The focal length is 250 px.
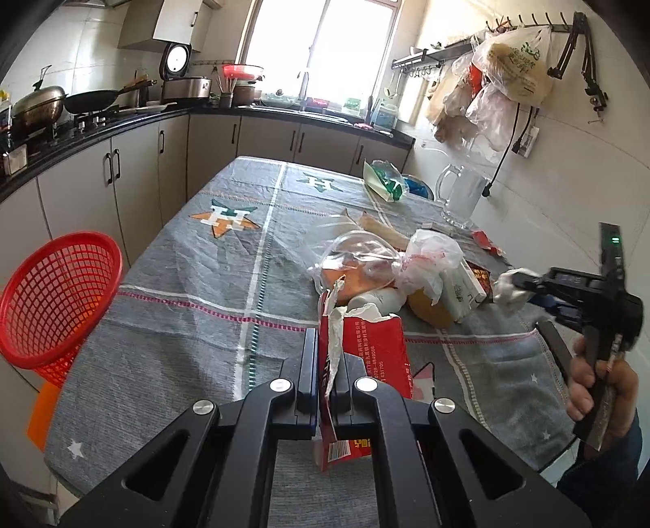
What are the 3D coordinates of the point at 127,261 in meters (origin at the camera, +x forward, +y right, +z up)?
(0.939, -0.951, 0.046)

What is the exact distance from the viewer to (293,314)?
0.756 feet

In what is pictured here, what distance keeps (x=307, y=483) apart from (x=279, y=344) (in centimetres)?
11.5

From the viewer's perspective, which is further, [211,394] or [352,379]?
[211,394]

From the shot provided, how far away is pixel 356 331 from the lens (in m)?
0.132

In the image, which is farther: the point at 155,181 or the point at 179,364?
the point at 155,181

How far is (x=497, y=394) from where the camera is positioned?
0.645ft

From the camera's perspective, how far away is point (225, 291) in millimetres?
227

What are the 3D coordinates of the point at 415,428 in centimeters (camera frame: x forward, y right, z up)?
(6.3, 2.9, -4.9)

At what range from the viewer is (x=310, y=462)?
12.5cm

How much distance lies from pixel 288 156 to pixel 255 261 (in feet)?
4.415

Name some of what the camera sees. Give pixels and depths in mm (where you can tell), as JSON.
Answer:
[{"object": "torn red carton", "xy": [365, 357]}, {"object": "green-and-white bag", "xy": [386, 178], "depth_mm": 585}, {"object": "grey tablecloth", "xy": [195, 292], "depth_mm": 211}, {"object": "glass pitcher", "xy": [461, 195]}, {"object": "white bag", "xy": [434, 252], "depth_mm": 205}, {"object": "red mesh basket", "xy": [57, 300]}]

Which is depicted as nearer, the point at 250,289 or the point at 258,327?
the point at 258,327

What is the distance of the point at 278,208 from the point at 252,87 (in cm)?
162.8

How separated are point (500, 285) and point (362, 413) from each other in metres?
0.278

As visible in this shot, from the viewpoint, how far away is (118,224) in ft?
2.657

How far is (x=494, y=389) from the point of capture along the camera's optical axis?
7.94 inches

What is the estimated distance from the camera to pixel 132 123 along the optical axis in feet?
2.243
